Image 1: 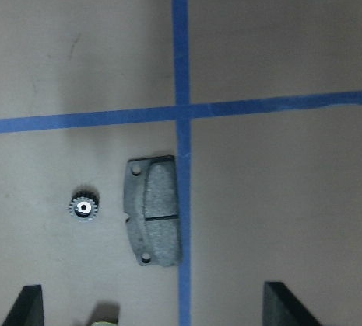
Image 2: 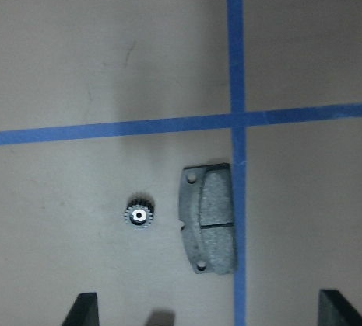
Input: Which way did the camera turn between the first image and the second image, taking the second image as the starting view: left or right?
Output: right
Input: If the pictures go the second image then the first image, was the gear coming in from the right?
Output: yes
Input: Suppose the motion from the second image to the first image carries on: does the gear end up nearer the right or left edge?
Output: left
